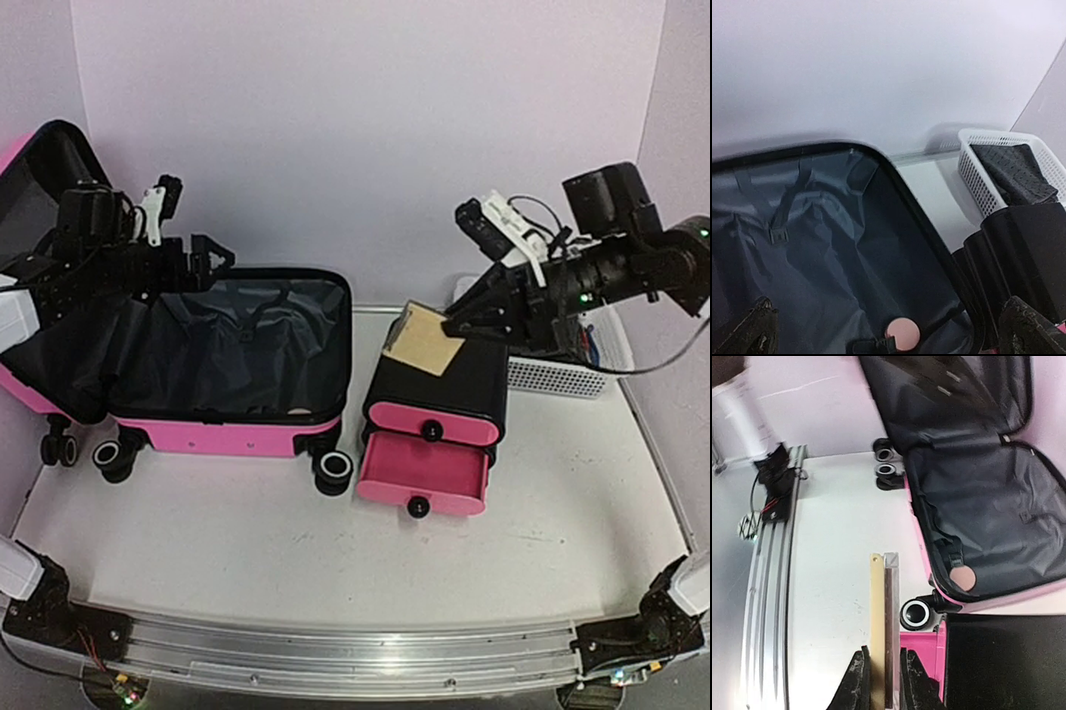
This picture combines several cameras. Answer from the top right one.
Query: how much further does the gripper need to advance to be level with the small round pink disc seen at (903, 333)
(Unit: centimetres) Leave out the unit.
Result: 16.1
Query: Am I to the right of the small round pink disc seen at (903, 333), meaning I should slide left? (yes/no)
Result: no
